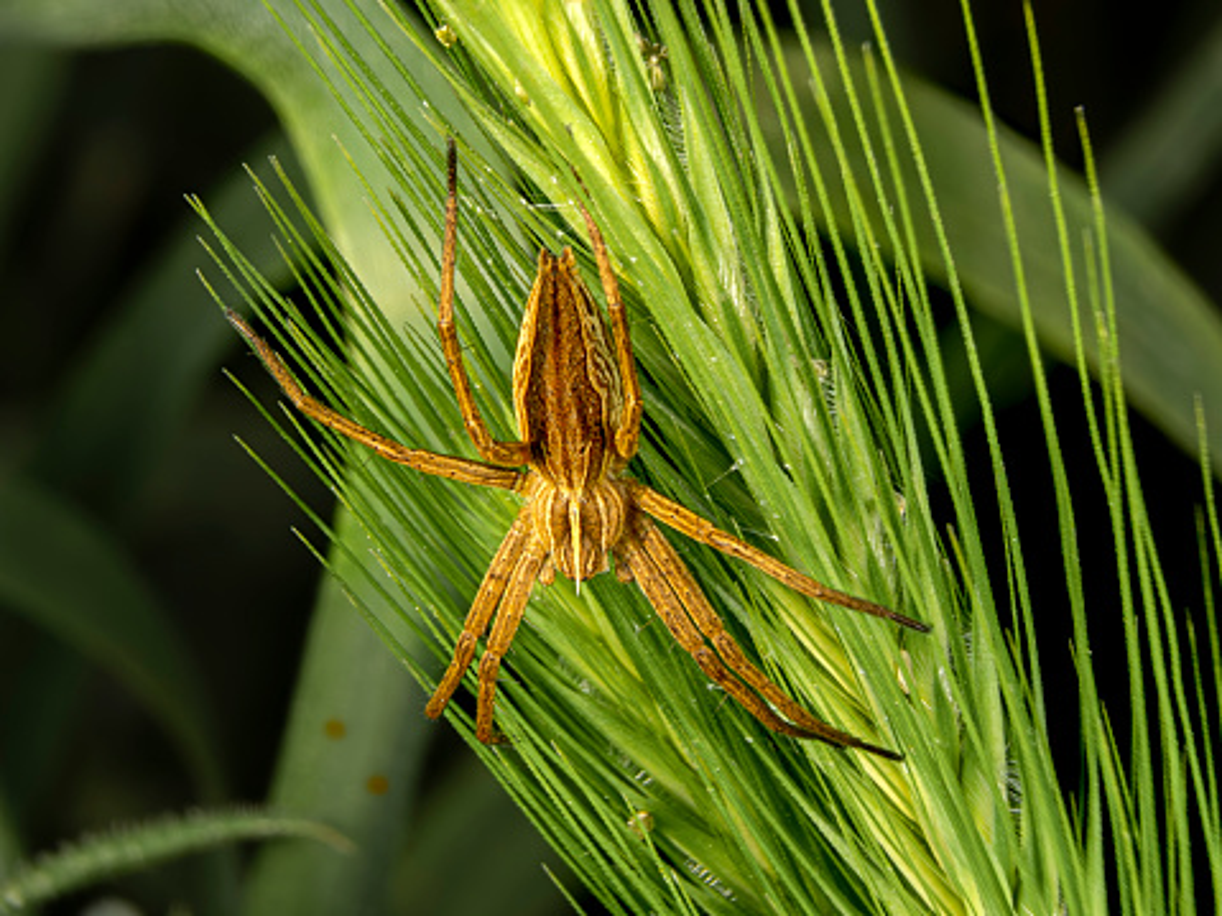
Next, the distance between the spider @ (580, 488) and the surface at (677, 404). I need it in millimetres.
9 mm.
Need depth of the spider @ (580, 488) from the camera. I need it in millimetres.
75 mm.
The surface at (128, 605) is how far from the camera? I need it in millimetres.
90 mm.
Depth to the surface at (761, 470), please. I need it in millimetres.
61 mm.
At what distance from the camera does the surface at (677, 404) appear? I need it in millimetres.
67 mm.
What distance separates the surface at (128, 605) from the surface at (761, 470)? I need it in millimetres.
42 mm.
